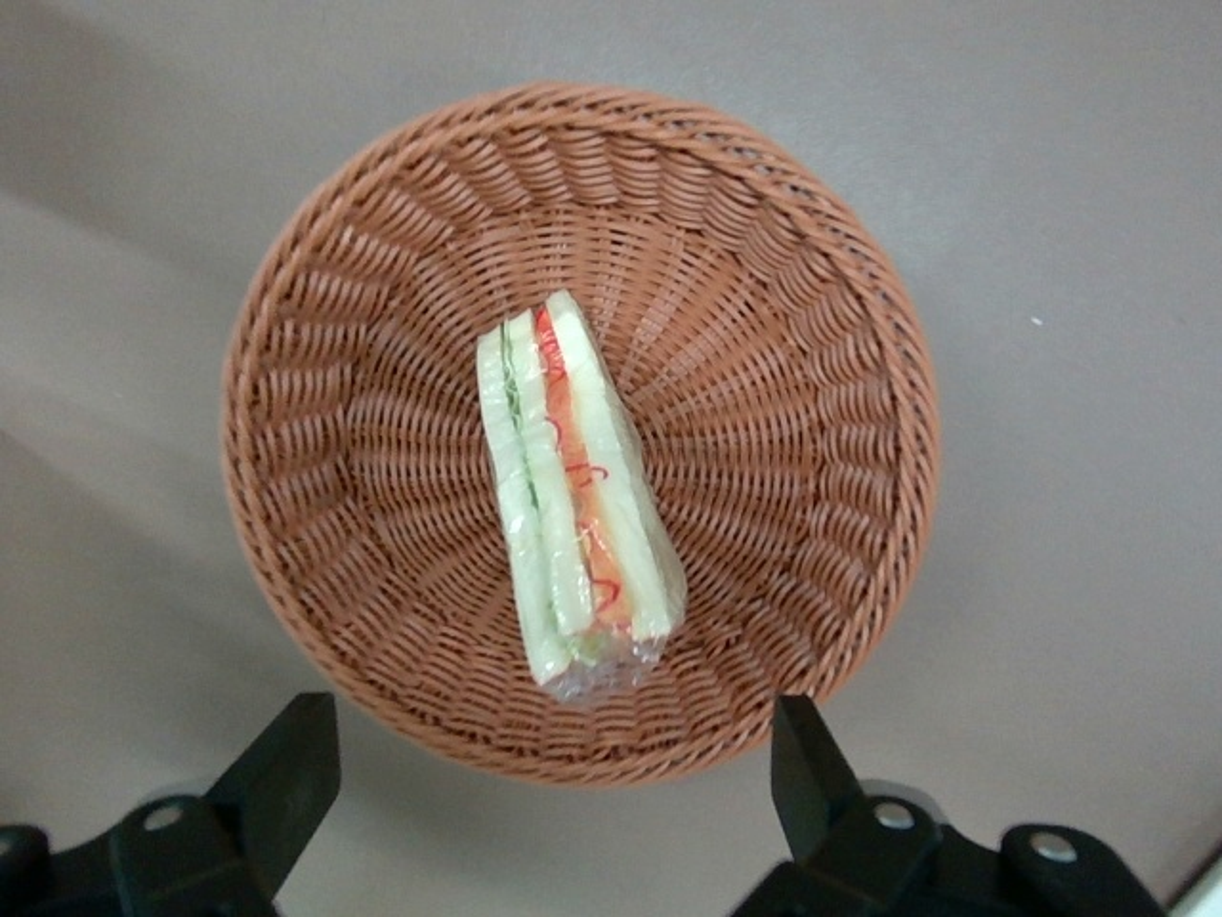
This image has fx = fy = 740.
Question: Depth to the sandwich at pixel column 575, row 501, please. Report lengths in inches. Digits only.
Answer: 10

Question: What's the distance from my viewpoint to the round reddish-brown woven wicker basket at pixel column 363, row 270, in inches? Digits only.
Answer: 12

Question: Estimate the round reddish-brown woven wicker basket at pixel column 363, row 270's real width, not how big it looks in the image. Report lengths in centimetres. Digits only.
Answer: 29

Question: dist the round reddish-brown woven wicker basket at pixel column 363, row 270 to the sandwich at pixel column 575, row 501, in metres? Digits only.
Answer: 0.14

